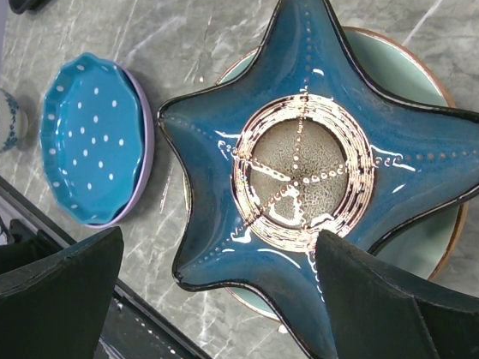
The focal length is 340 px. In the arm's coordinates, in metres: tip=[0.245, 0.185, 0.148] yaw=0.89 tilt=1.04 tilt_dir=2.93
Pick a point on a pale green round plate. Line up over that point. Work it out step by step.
Pale green round plate: pixel (421, 249)
Where the gripper would land: (308, 222)
Gap right in the picture ~ 0.066 m
Gap up in the picture ~ -0.012 m
Picture right, in the arm's axes = (cos(yaw), sin(yaw)) = (cos(0.89), sin(0.89)) = (0.629, 0.777)
Picture up, in the arm's axes = (-sin(yaw), cos(yaw)) = (-0.777, 0.629)
Move = gap right * picture right + gap up * picture up = 0.066 * (0.629, 0.777) + (-0.012) * (-0.777, 0.629) = (0.051, 0.044) m
Target = tip + move = (0.245, 0.185) + (0.051, 0.044) = (0.296, 0.229) m
Length of the move = sqrt(0.051**2 + 0.044**2) = 0.067 m
Lined up before the move (within 0.02 m)? 0.067 >= 0.02, so no
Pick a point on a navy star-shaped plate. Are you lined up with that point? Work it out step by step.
Navy star-shaped plate: pixel (405, 161)
Where the gripper would land: (308, 222)
Gap right in the picture ~ 0.060 m
Gap up in the picture ~ 0.036 m
Picture right, in the arm's axes = (cos(yaw), sin(yaw)) = (cos(0.89), sin(0.89)) = (0.629, 0.777)
Picture up, in the arm's axes = (-sin(yaw), cos(yaw)) = (-0.777, 0.629)
Move = gap right * picture right + gap up * picture up = 0.060 * (0.629, 0.777) + 0.036 * (-0.777, 0.629) = (0.010, 0.069) m
Target = tip + move = (0.245, 0.185) + (0.010, 0.069) = (0.255, 0.254) m
Length of the move = sqrt(0.010**2 + 0.069**2) = 0.070 m
Lined up (within 0.02 m)? 0.070 >= 0.02, so no
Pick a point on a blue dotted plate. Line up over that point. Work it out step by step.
Blue dotted plate: pixel (91, 122)
Where the gripper would land: (308, 222)
Gap right in the picture ~ -0.285 m
Gap up in the picture ~ 0.107 m
Picture right, in the arm's axes = (cos(yaw), sin(yaw)) = (cos(0.89), sin(0.89)) = (0.629, 0.777)
Picture up, in the arm's axes = (-sin(yaw), cos(yaw)) = (-0.777, 0.629)
Move = gap right * picture right + gap up * picture up = -0.285 * (0.629, 0.777) + 0.107 * (-0.777, 0.629) = (-0.262, -0.154) m
Target = tip + move = (0.245, 0.185) + (-0.262, -0.154) = (-0.017, 0.031) m
Length of the move = sqrt((-0.262)**2 + (-0.154)**2) = 0.304 m
Lined up before the move (within 0.02 m)? 0.304 >= 0.02, so no
